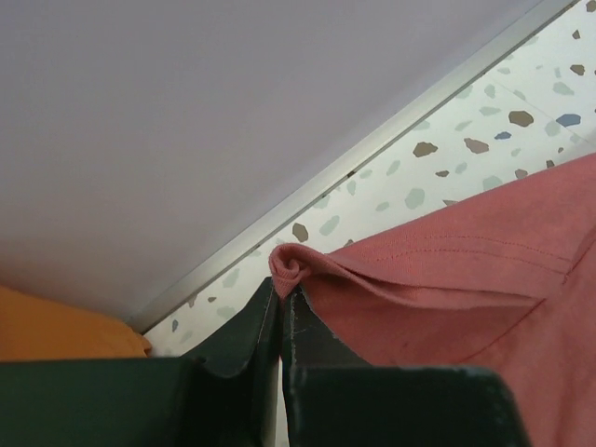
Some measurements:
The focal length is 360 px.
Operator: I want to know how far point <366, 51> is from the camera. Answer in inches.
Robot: About 11.1 inches.
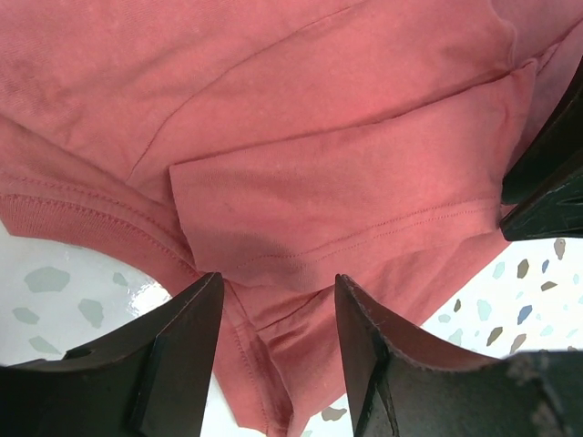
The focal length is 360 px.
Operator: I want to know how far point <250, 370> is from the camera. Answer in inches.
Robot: About 8.3 inches.
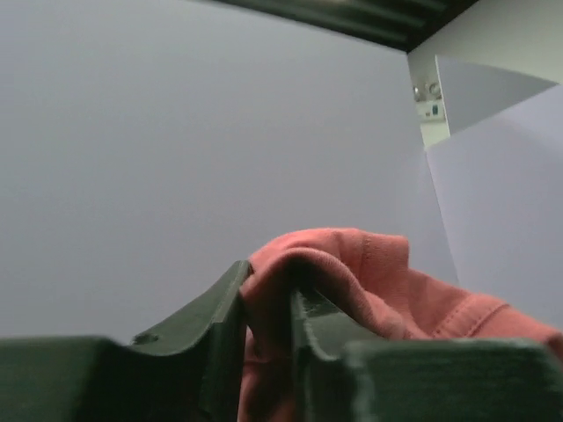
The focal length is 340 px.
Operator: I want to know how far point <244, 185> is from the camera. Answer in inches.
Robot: About 24.5 inches.
